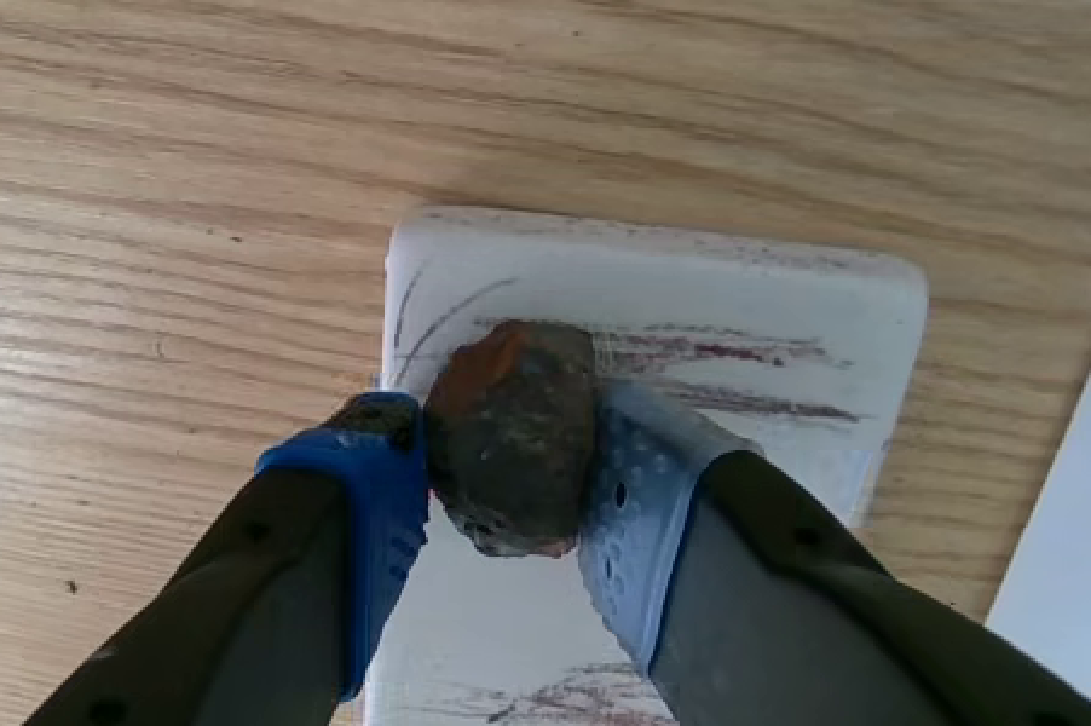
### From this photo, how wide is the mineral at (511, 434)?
~22mm

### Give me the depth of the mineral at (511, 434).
~128mm

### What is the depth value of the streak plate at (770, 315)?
~107mm

